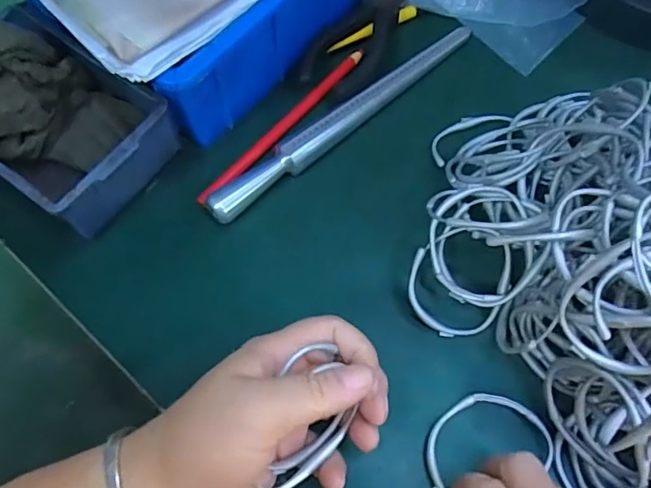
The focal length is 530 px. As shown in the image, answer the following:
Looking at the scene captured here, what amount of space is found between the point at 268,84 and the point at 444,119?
0.425 feet

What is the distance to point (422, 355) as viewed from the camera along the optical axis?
1.046 feet

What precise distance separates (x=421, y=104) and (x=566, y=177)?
11.5cm

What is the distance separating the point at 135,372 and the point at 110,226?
0.097 meters

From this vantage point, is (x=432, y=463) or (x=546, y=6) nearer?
(x=432, y=463)

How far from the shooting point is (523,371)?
0.316 m

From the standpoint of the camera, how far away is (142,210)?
35.1 cm

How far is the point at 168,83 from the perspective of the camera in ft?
0.963

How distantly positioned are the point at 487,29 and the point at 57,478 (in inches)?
15.86

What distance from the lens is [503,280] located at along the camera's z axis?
1.031 ft

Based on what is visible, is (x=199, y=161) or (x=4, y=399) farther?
(x=4, y=399)

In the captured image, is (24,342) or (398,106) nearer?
(398,106)

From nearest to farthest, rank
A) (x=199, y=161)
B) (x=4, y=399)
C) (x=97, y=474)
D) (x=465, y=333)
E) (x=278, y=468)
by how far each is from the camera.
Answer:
1. (x=97, y=474)
2. (x=278, y=468)
3. (x=465, y=333)
4. (x=199, y=161)
5. (x=4, y=399)

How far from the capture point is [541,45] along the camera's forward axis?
40.7cm

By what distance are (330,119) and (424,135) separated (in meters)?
0.069

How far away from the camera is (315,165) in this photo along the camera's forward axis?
37.0 centimetres

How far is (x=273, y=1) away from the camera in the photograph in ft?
1.062

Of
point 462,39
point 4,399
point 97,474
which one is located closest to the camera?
point 97,474

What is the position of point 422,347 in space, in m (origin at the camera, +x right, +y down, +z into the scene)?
(0.059, 0.062, 0.320)

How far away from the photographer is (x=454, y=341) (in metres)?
0.323

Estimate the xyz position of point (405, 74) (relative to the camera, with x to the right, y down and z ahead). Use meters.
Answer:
(0.058, -0.123, 0.384)

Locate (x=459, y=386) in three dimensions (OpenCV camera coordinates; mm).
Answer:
(79, 85, 314)

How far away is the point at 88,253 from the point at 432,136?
246 mm
